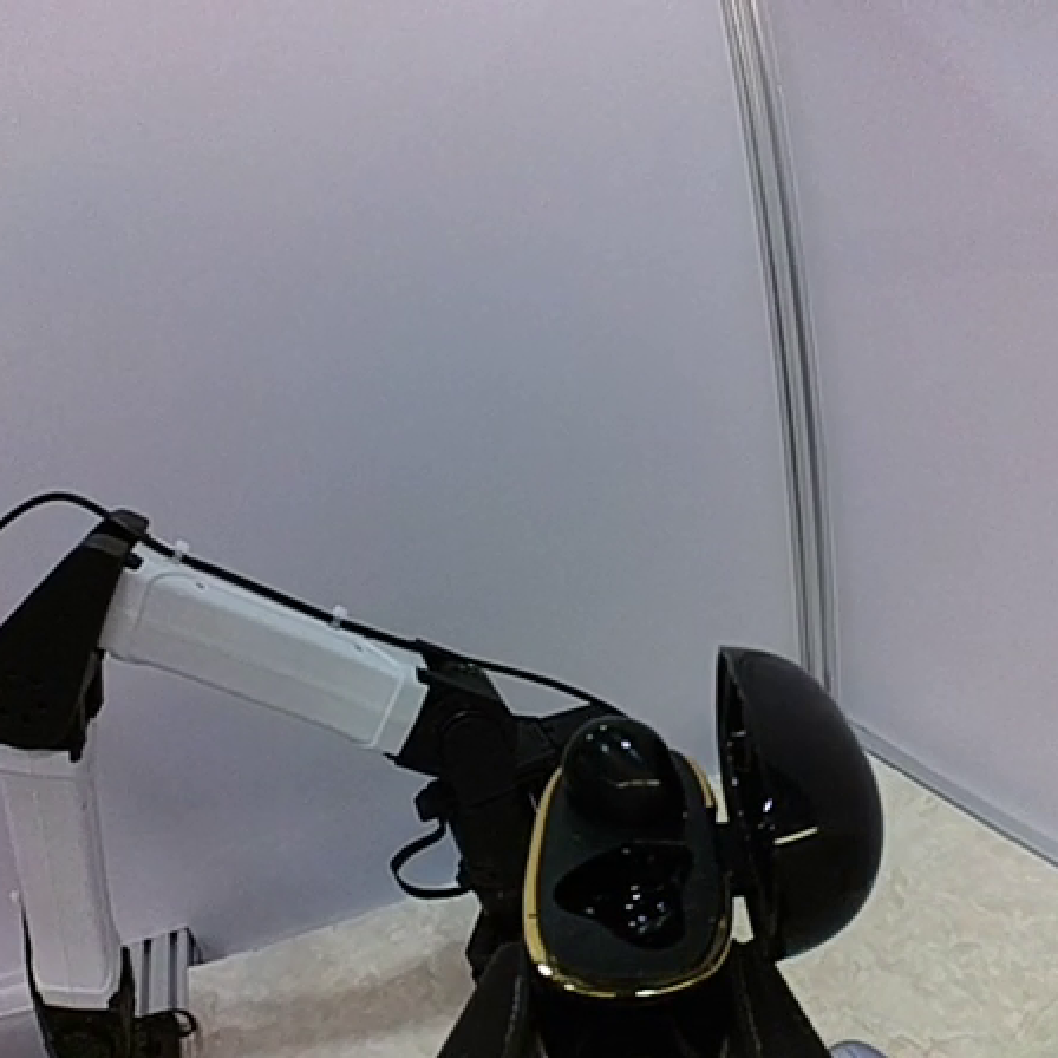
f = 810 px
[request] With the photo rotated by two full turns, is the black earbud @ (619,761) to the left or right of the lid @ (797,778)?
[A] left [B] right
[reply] A
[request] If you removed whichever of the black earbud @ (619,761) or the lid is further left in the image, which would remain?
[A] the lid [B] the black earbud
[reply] A
